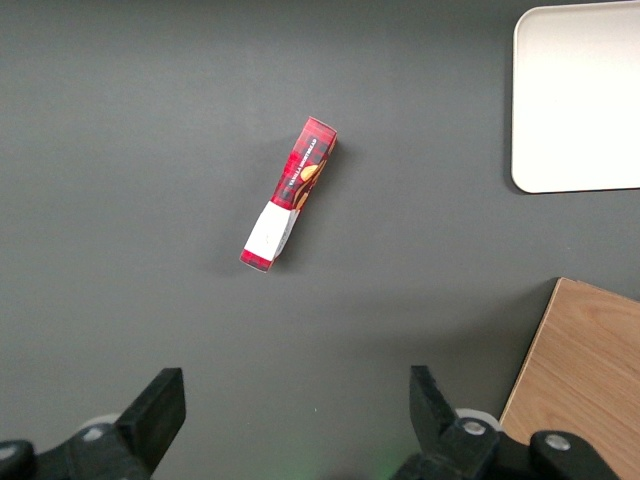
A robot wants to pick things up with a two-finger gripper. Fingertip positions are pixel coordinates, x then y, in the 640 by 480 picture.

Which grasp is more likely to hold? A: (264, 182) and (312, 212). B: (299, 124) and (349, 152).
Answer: A

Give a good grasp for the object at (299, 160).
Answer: [[269, 186], [308, 206]]

